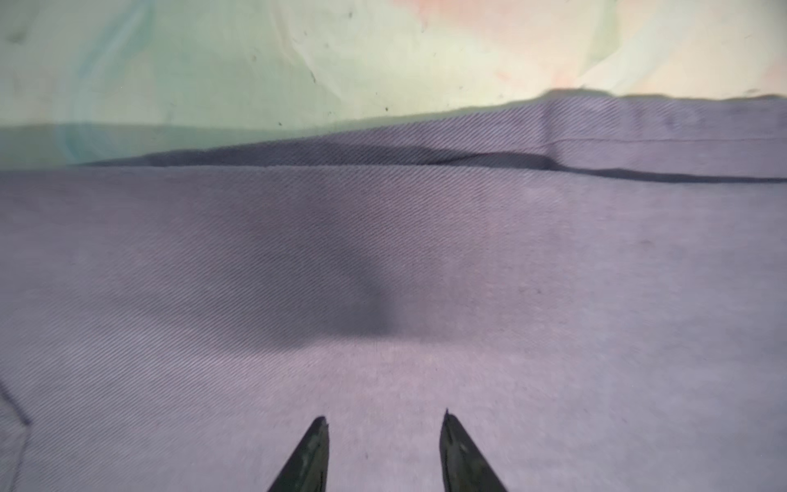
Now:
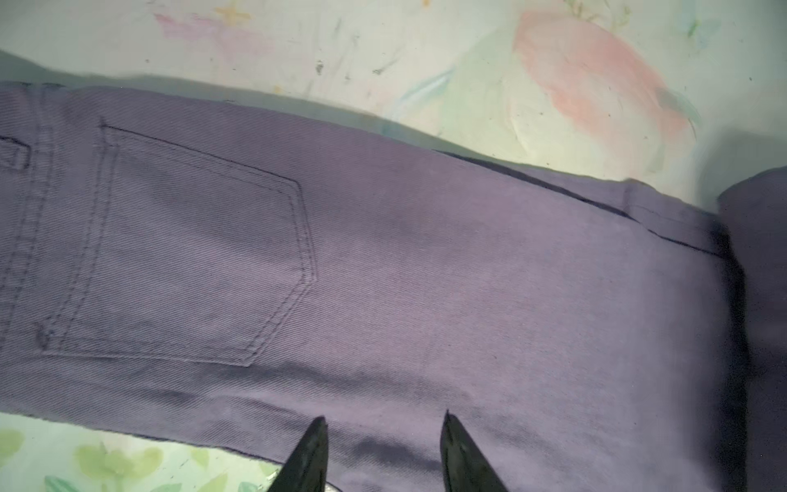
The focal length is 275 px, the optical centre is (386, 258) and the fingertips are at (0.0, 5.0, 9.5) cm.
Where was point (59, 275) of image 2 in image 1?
out of view
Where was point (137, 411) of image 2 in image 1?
out of view
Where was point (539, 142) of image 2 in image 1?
[359, 72]
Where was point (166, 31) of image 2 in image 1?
out of view
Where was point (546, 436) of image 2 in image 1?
out of view
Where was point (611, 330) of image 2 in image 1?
[556, 373]
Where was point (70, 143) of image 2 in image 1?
out of view
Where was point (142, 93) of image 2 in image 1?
out of view
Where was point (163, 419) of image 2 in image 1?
out of view
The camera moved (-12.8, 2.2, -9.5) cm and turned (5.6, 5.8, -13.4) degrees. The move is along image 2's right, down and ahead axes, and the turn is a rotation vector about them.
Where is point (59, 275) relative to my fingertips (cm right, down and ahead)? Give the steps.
Same point in image 1: out of view, so can't triangulate
Estimated depth ≈ 16.4 cm
Right of the camera = (x - centre x) × depth / focal length = (59 - 386) × 16.4 / 275 = -19.5 cm
Down from the camera = (y - centre y) × depth / focal length = (275 - 258) × 16.4 / 275 = 1.0 cm
Offset = (right, down, depth) - fingertips = (-19.5, 1.0, 16.4) - (0.0, 5.0, 9.5) = (-19.5, -4.0, 6.9) cm
If I closed now, would that point be between the fingertips? no
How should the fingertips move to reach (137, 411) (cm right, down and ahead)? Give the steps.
Same point in image 1: out of view, so can't triangulate
Estimated depth ≈ 17.3 cm
Right of the camera ≈ -15.7 cm
Down from the camera ≈ 9.0 cm
Offset = (right, down, depth) - fingertips = (-15.7, 9.0, 17.3) - (0.0, 5.0, 9.5) = (-15.7, 4.0, 7.8) cm
If I closed now, would that point be between the fingertips? no
